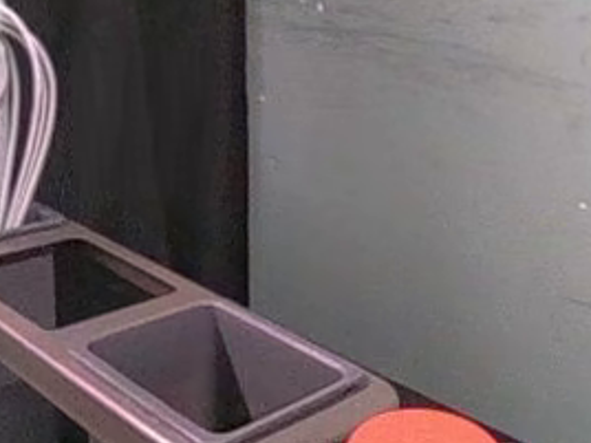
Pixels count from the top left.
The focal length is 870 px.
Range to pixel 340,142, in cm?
91.1
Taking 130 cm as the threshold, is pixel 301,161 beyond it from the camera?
no
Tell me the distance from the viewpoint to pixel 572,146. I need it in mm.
724
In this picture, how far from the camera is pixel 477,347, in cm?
84.6
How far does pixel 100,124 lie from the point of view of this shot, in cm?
94.4
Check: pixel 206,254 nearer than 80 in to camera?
yes
